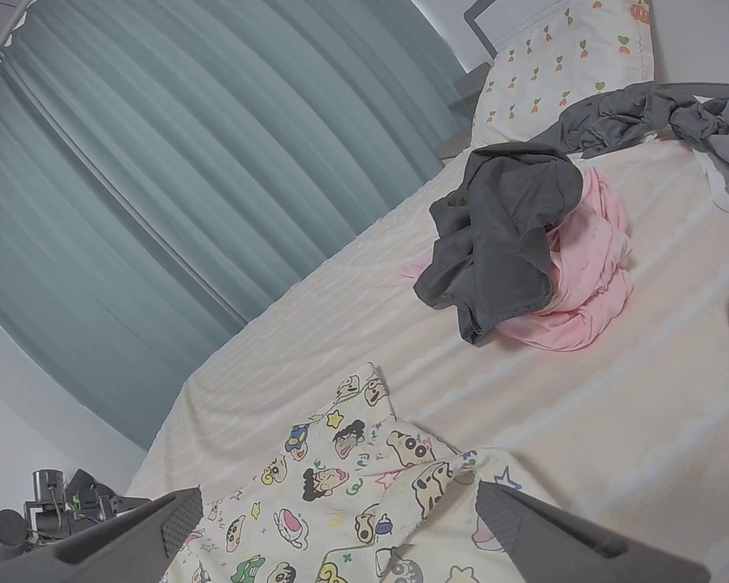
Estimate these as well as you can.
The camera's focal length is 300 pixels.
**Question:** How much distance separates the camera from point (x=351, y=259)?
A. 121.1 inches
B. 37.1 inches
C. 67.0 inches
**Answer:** B. 37.1 inches

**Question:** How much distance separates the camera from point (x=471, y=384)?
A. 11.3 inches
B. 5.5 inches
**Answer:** A. 11.3 inches

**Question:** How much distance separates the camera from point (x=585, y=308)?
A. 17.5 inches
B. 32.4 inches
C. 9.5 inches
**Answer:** C. 9.5 inches

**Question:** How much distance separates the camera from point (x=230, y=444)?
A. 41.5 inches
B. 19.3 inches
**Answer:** B. 19.3 inches

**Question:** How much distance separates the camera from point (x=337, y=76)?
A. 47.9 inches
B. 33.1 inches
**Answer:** A. 47.9 inches

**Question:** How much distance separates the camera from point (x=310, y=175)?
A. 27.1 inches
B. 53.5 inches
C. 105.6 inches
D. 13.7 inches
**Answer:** B. 53.5 inches

